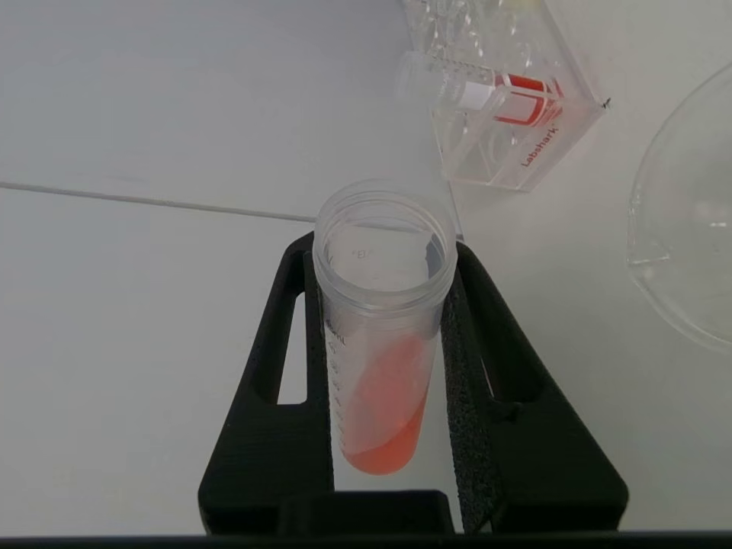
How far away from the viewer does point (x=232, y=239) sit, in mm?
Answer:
377 millimetres
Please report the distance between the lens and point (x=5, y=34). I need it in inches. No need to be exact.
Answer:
16 inches
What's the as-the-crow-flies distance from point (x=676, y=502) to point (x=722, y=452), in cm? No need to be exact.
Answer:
4 centimetres
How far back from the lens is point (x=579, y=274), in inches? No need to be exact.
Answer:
13 inches
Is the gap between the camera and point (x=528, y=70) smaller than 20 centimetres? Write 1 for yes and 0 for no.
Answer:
0
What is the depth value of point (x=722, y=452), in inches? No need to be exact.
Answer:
10 inches
